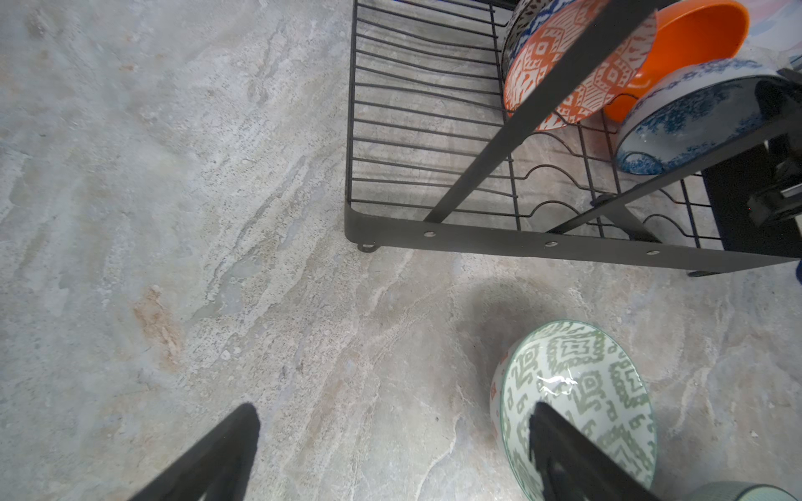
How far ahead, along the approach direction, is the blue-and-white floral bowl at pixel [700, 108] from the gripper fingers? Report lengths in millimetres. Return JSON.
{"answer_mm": 252}
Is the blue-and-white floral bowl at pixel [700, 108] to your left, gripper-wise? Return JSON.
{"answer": false}
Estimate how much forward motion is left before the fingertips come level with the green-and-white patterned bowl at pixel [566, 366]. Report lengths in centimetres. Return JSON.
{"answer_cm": 10.4}
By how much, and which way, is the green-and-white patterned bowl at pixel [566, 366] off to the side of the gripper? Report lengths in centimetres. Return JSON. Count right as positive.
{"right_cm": 14.0}
